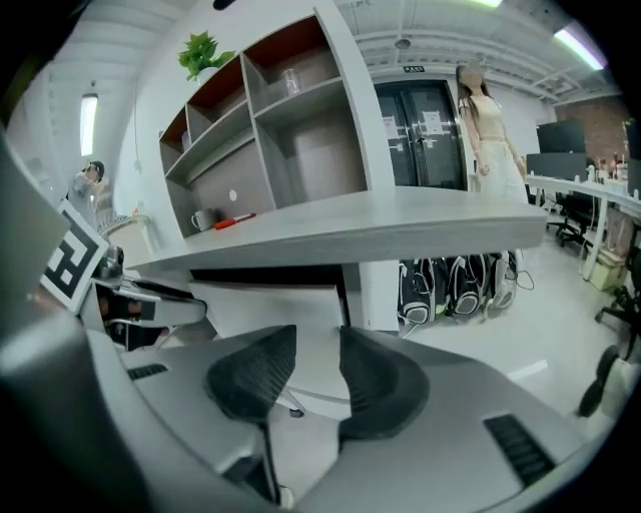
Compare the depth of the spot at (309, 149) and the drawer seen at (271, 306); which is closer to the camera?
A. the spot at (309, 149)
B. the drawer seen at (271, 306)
B

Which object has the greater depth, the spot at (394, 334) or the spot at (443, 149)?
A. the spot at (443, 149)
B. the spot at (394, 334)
A

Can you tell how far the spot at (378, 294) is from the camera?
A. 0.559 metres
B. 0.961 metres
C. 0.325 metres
A

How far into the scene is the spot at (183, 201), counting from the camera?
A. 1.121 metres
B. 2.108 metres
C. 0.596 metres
C

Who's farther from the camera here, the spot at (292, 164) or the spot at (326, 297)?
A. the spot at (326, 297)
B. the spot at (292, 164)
B

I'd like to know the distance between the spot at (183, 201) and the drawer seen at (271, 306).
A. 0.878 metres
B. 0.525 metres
A

